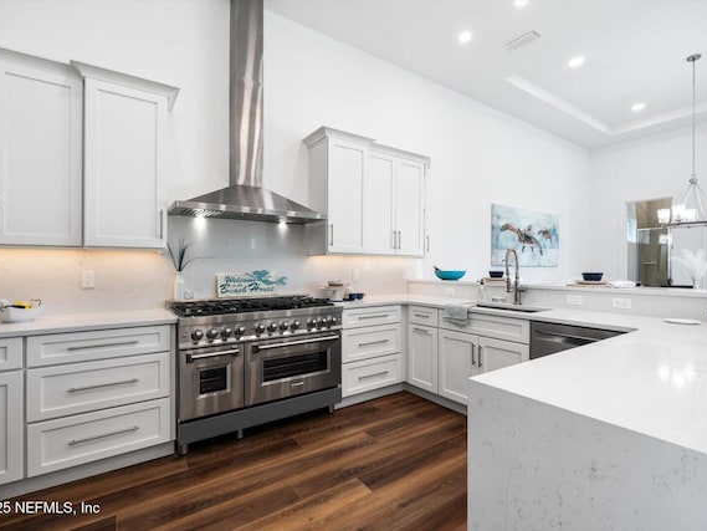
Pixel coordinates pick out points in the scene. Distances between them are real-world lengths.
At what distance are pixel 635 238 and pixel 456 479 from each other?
6101 mm

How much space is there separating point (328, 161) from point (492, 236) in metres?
2.86

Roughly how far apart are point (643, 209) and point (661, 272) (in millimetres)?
1103

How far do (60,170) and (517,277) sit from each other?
3346 mm

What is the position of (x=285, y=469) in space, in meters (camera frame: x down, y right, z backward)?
(1.22, -0.41, -2.21)

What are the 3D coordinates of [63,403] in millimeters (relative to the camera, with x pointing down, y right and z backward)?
(763, -1599, -2069)

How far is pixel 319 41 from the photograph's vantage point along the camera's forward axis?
364 cm

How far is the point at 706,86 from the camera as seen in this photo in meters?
4.45

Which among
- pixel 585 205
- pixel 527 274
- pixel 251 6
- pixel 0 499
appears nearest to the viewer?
pixel 0 499

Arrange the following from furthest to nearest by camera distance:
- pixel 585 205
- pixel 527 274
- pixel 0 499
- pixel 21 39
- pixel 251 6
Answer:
pixel 585 205 > pixel 527 274 > pixel 251 6 > pixel 21 39 > pixel 0 499

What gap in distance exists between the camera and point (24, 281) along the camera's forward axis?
2.44 metres

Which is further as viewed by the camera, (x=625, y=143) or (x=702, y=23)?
(x=625, y=143)

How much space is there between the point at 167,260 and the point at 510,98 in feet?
15.1

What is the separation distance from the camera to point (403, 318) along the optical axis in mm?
3516

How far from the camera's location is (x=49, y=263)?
2.52 meters

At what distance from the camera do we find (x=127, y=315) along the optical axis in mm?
2493

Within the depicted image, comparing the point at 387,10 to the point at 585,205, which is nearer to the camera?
the point at 387,10

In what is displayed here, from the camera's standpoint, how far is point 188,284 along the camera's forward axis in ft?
9.80

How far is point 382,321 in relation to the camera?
3357 millimetres

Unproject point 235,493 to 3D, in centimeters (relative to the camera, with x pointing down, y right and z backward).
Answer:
(123, -63, -199)

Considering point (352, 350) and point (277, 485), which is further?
point (352, 350)

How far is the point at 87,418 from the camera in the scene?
2120 millimetres

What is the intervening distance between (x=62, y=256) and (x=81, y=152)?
75 centimetres
